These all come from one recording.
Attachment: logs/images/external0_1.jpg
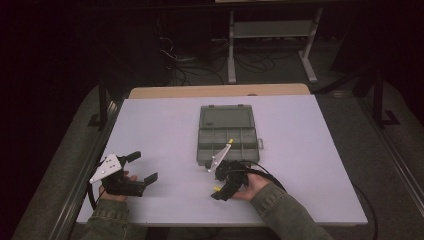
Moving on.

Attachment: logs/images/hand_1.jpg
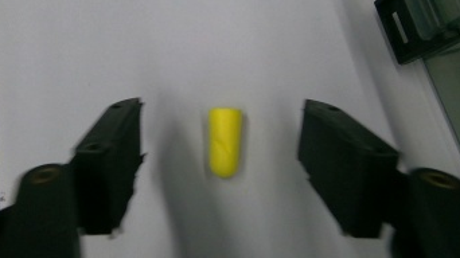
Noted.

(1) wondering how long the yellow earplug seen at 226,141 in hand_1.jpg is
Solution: 1.0 inches
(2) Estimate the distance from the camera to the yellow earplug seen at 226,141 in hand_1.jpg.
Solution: 4.2 inches
